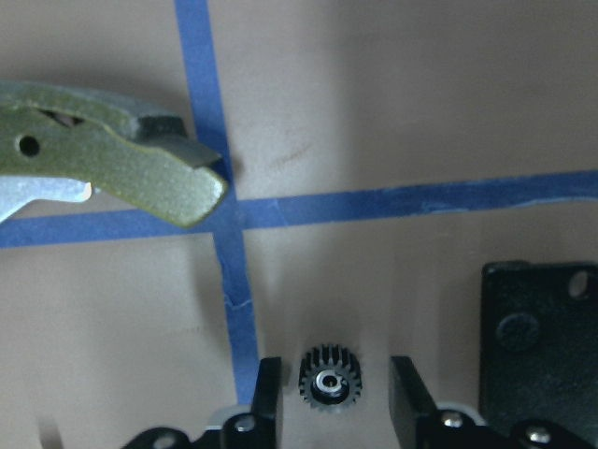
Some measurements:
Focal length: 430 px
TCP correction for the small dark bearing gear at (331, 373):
0.2 centimetres to the left; 0.7 centimetres up.
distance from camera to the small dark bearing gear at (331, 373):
15.2 centimetres.
